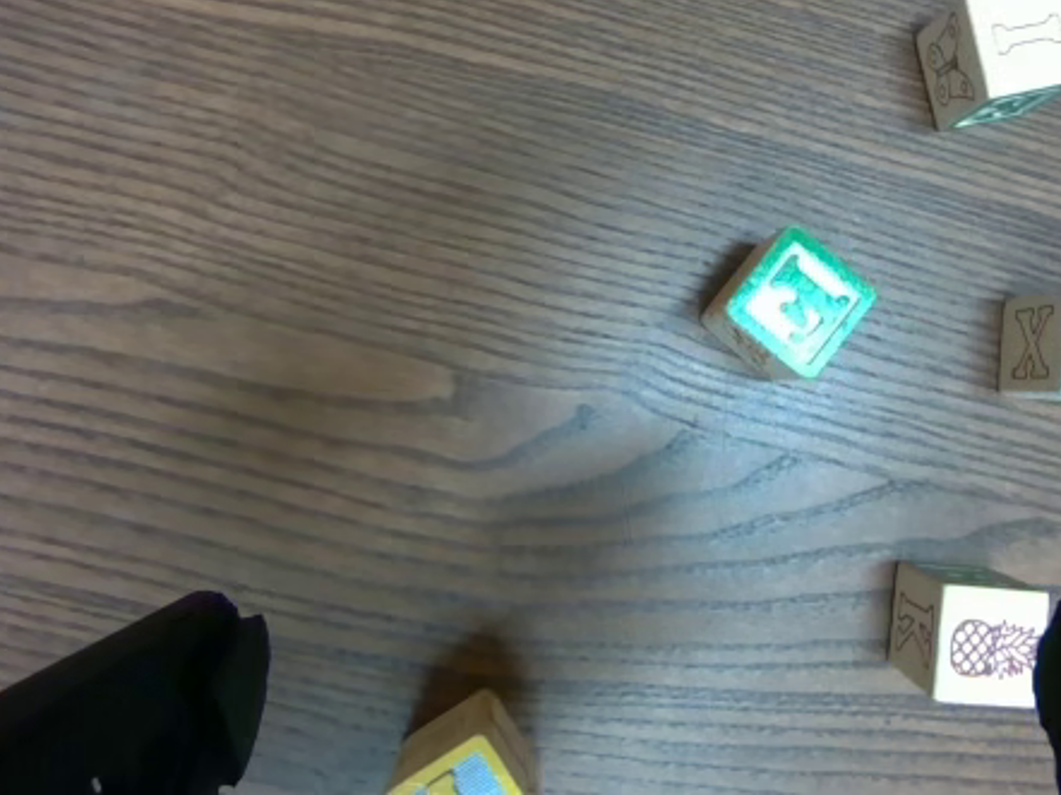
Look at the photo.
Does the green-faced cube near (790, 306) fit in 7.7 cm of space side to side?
yes

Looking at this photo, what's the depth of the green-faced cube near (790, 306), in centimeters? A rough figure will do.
20

